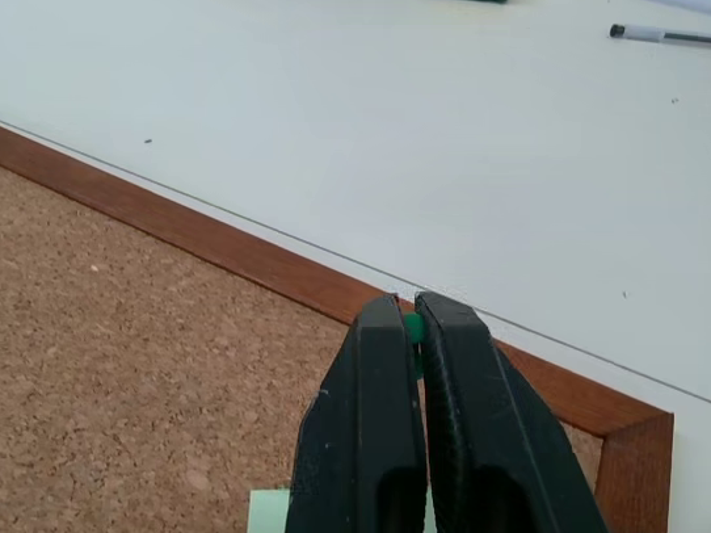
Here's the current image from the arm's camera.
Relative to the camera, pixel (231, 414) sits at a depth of 14.3 centimeters.
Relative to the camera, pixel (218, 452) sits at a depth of 13.6 centimeters.
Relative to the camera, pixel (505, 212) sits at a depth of 22.7 centimeters.
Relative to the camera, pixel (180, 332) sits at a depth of 16.0 centimeters.
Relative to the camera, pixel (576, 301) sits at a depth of 19.5 centimeters.
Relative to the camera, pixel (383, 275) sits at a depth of 19.5 centimeters.
